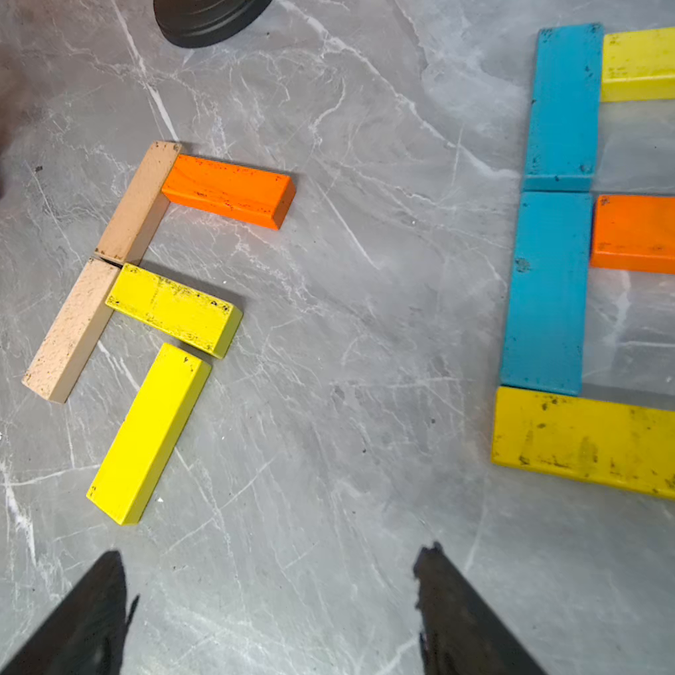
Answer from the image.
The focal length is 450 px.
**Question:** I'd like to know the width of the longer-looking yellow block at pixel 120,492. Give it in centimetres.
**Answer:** ~3.2 cm

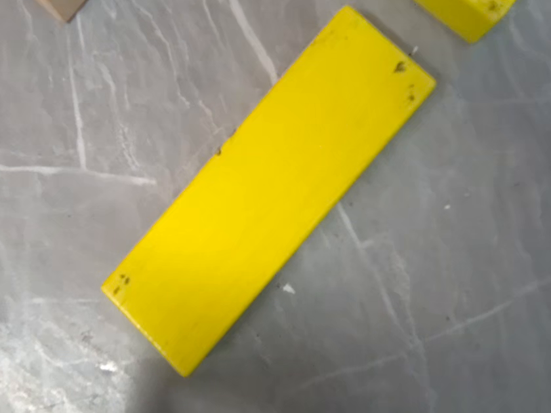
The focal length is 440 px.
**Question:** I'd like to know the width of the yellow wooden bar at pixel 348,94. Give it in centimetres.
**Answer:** ~3.0 cm

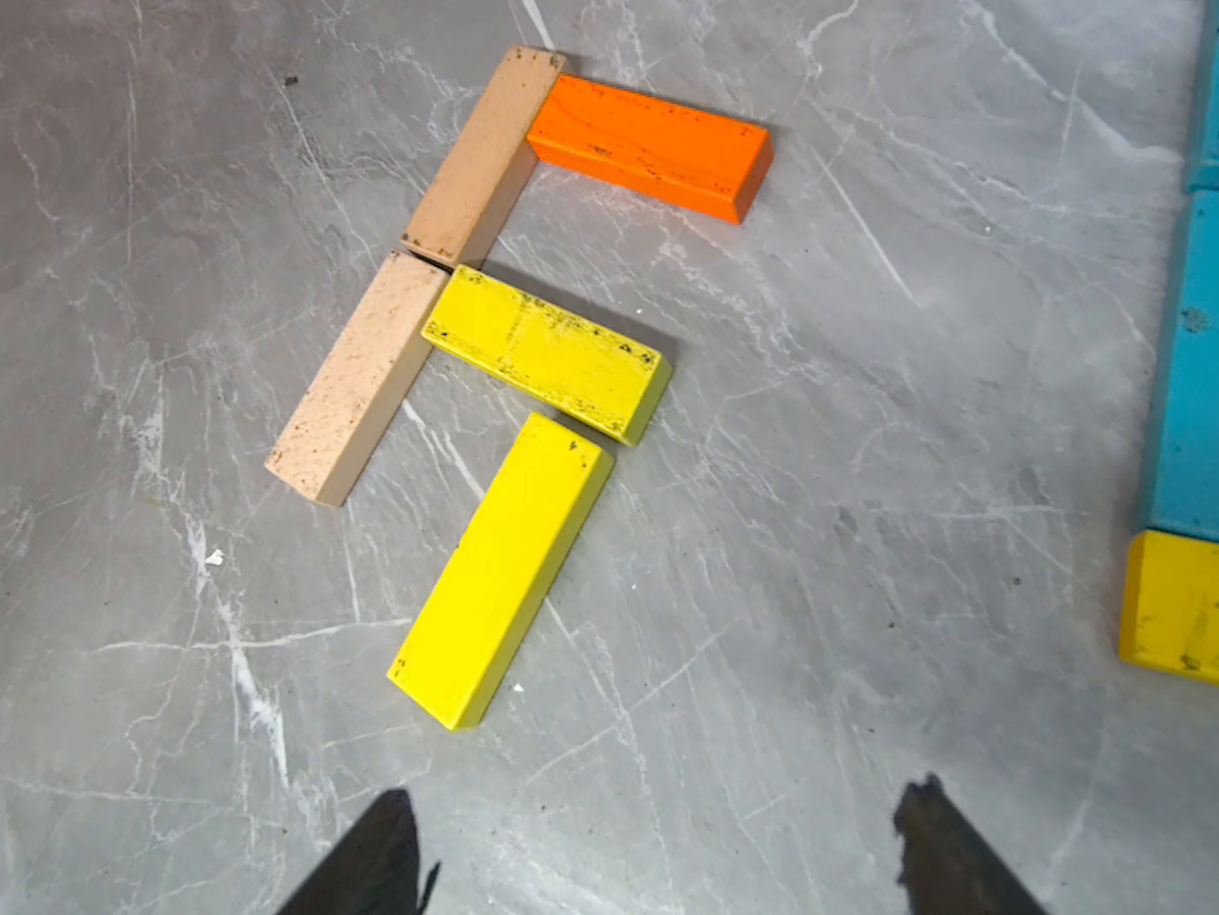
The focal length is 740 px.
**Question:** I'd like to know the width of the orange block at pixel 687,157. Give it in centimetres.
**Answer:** ~3.2 cm

